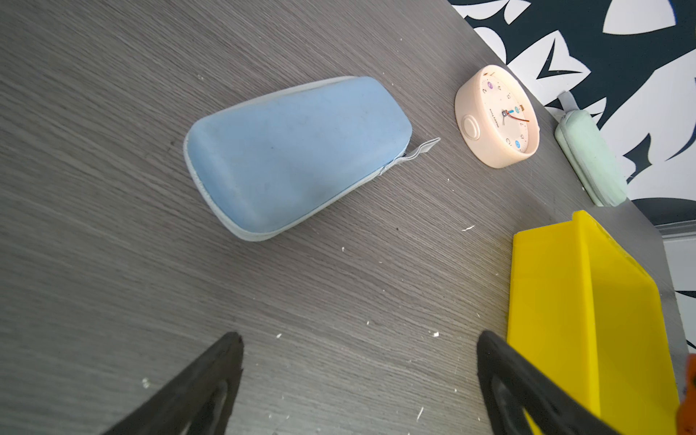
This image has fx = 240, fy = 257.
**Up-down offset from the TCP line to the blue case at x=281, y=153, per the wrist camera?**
up: 51 millimetres

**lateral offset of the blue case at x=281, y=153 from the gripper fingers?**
left: 41 millimetres

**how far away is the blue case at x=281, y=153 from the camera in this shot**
149 millimetres

